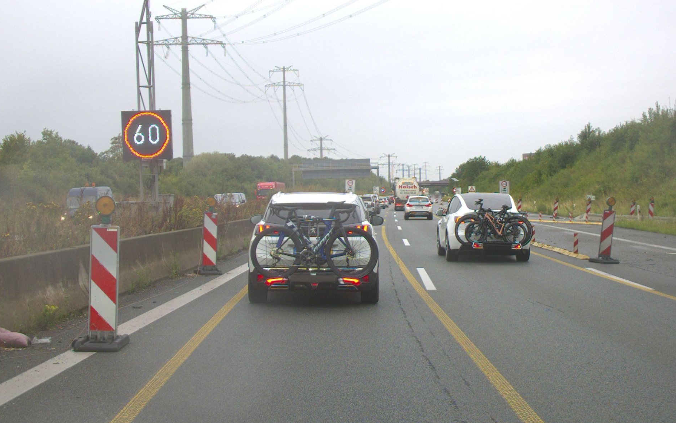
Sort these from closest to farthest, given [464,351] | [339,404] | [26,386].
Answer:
[339,404] < [26,386] < [464,351]

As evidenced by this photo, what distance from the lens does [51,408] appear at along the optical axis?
28.8 ft

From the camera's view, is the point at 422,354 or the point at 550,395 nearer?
the point at 550,395

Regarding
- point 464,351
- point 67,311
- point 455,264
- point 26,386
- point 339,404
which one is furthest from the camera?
point 455,264

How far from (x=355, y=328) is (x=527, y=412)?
5.40 m

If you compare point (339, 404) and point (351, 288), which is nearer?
point (339, 404)

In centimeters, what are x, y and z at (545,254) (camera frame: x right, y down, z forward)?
(529, 110, 3135)

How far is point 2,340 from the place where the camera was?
12.0 meters

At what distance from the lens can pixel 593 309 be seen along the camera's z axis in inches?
660

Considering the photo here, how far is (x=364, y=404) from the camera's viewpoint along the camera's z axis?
352 inches

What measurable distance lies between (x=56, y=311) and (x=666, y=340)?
6683mm

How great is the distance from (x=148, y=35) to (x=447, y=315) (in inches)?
570

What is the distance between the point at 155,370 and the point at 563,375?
351cm

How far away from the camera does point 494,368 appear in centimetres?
1088

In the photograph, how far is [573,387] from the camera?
985 cm

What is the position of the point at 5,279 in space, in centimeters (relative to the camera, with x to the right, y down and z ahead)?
(-344, 70, 1273)

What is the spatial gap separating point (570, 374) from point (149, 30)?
19.3 m

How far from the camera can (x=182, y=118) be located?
27.8 m

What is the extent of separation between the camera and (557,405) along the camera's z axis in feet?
29.6

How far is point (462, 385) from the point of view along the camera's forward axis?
9888 mm

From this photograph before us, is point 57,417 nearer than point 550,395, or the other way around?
point 57,417

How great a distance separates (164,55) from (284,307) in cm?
1312

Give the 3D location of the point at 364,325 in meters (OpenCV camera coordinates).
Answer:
(0.31, 1.33, 14.47)
